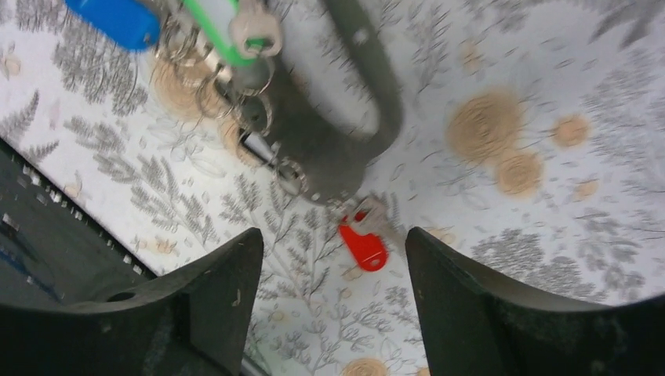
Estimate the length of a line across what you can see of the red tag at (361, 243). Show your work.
True size ≈ 2.0 cm
Endpoints: (350, 250), (375, 235)
Size in the image = √((375 − 350)² + (250 − 235)²) = 29 px
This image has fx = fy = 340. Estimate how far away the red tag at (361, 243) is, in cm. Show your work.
Depth = focal length × true size / size in the image = 340 × 2.0 / 29 = 23.4 cm
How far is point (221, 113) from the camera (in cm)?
19.4
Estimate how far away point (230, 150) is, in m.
0.203
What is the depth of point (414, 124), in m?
0.202
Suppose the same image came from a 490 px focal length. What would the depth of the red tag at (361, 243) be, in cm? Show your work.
Depth = focal length × true size / size in the image = 490 × 2.0 / 29 = 33.8 cm
